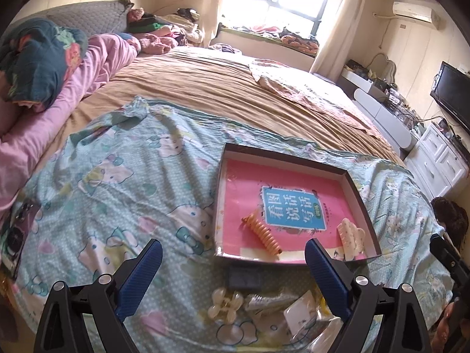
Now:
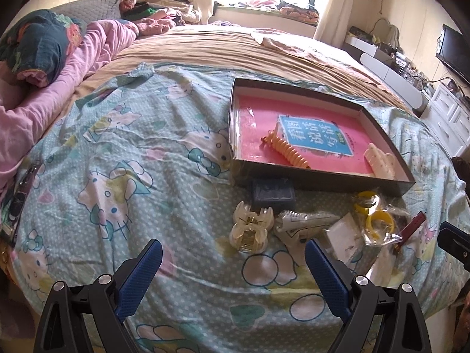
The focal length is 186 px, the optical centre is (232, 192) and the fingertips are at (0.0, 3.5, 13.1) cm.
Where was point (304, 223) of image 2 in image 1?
[266, 306]
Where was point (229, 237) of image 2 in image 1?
[208, 312]
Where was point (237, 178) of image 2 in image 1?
[216, 262]
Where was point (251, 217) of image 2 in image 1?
[225, 301]
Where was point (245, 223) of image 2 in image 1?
[220, 306]
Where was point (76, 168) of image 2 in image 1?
[73, 221]
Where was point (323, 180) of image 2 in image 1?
[289, 267]
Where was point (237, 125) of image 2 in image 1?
[221, 200]
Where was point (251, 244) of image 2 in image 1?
[224, 316]
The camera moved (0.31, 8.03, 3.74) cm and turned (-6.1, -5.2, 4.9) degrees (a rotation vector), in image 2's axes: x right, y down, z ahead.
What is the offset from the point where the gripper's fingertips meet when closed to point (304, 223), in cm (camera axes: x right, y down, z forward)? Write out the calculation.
Same point in image 1: (266, 306)
Lens distortion: too large to triangulate
Depth by eye ≈ 15.8 cm
Right of the camera ≈ 6.5 cm
Down from the camera ≈ 2.8 cm
Offset = (right, down, depth) - fingertips = (6.5, 2.8, 15.8) - (0.0, 3.5, 13.1) = (6.5, -0.7, 2.7) cm
Would the fingertips close on that exact spot? no
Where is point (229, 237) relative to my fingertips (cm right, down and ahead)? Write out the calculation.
Same point in image 1: (208, 312)
Lens distortion: too large to triangulate
Depth by eye ≈ 16.0 cm
Right of the camera = (x - centre x) * depth / focal length = (229 - 232) * 16.0 / 186 = -0.3 cm
Down from the camera = (y - centre y) * depth / focal length = (237 - 192) * 16.0 / 186 = 3.9 cm
Offset = (right, down, depth) - fingertips = (-0.3, 3.9, 16.0) - (0.0, 3.5, 13.1) = (-0.3, 0.4, 2.9) cm
Would the fingertips close on that exact spot? no
